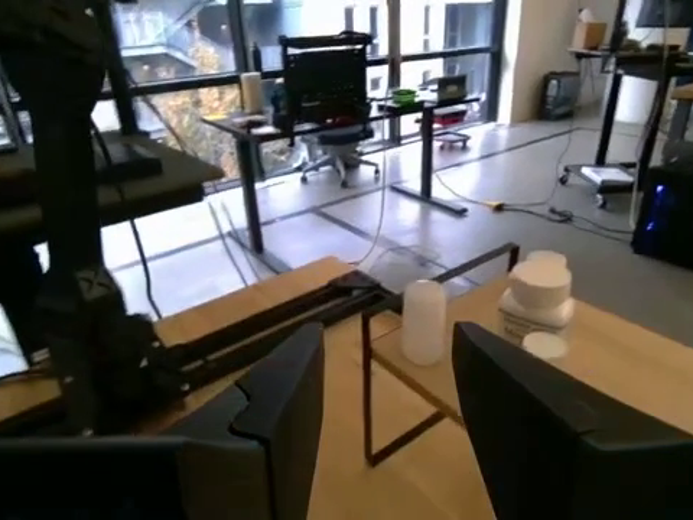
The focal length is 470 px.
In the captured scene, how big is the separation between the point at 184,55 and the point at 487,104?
341.4 centimetres

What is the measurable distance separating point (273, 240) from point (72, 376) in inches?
97.05

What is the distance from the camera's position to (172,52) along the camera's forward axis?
336.1cm

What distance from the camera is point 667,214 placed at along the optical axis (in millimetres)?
2434

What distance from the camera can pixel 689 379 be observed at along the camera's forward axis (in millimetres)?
340

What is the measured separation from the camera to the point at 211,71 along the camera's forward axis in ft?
11.62

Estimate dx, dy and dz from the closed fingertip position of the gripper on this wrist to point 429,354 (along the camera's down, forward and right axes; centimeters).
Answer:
(5.6, 25.8, 5.4)

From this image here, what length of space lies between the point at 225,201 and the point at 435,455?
3.35 metres

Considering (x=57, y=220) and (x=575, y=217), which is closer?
(x=57, y=220)

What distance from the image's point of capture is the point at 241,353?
2.030 feet

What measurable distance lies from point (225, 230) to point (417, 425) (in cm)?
276.6

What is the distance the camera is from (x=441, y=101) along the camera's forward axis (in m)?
2.75

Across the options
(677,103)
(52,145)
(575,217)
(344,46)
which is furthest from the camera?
(575,217)

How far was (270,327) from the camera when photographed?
0.67 m

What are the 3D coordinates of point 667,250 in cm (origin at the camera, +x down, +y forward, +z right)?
(-5.1, 249.1, 174.1)

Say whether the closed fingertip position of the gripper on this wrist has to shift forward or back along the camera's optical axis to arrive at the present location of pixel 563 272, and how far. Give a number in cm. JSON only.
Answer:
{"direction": "forward", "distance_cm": 21.7}

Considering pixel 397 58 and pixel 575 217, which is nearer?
pixel 575 217

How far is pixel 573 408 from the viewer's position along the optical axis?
0.215 feet

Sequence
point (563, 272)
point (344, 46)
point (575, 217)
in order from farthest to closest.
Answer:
point (575, 217) > point (344, 46) > point (563, 272)

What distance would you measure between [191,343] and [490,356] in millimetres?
603

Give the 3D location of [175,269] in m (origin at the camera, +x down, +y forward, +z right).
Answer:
(0.053, 2.648, -0.965)

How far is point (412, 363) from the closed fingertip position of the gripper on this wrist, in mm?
275

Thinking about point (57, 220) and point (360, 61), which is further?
point (360, 61)

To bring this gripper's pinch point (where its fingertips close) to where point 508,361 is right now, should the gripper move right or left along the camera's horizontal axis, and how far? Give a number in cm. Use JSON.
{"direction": "right", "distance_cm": 1.7}

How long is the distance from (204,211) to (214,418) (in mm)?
3541

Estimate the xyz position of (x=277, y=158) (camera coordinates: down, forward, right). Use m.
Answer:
(-0.874, 4.024, -0.586)

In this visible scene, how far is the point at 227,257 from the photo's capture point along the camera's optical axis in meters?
2.76
